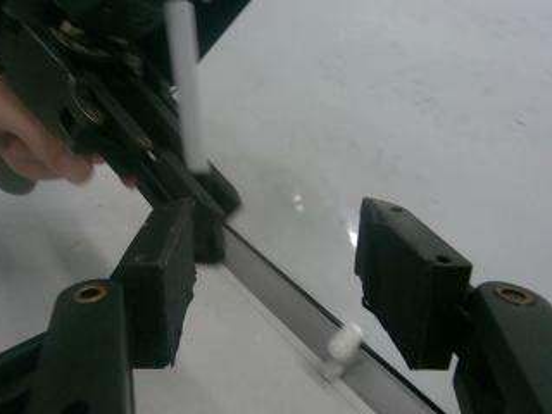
1. Which sits in front relative to the camera, pixel (x=545, y=380) or pixel (x=478, y=235)?
pixel (x=545, y=380)
2. Which sits in front relative to the camera, pixel (x=490, y=168) or pixel (x=83, y=123)?
pixel (x=83, y=123)
3. Which sits in front relative to the camera, the clip located at (x=344, y=345) or pixel (x=271, y=42)?
the clip located at (x=344, y=345)
4. Which sits in front relative to the camera, pixel (x=509, y=188) or pixel (x=333, y=80)?
pixel (x=509, y=188)
